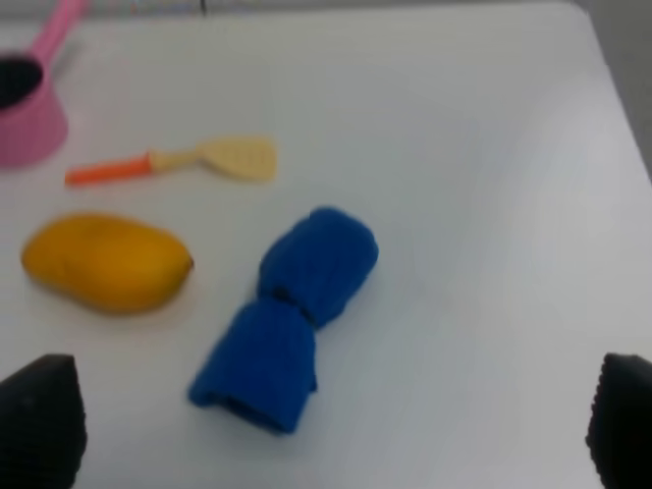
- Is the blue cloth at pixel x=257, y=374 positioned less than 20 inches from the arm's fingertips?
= yes
